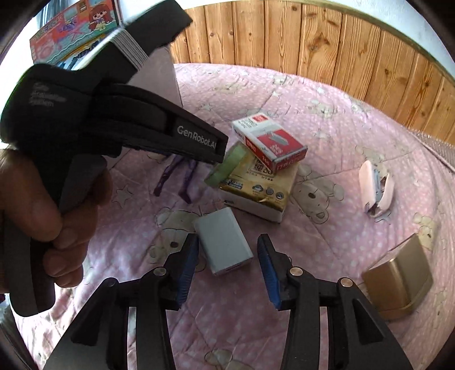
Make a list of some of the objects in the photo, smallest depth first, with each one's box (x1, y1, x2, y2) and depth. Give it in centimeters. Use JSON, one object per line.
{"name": "white box", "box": [193, 207, 253, 275], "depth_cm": 11.1}
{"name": "red and white box", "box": [232, 113, 308, 173], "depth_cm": 13.0}

